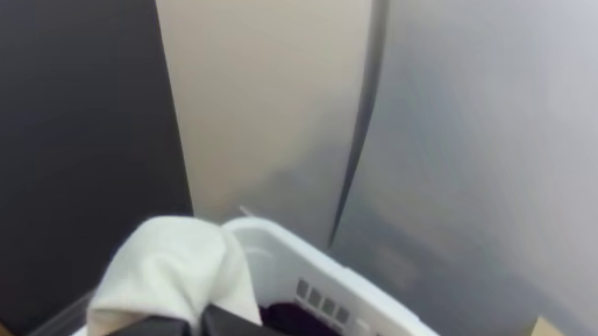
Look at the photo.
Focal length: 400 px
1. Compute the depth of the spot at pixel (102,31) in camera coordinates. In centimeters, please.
81.3 cm
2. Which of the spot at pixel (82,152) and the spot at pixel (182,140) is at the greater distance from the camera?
the spot at pixel (182,140)
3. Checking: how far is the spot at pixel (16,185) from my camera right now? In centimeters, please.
80.1 cm
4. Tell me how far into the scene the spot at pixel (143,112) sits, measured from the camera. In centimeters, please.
102.1 cm
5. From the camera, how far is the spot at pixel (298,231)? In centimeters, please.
96.1 cm
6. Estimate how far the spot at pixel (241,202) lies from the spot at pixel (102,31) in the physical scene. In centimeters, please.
57.8 cm
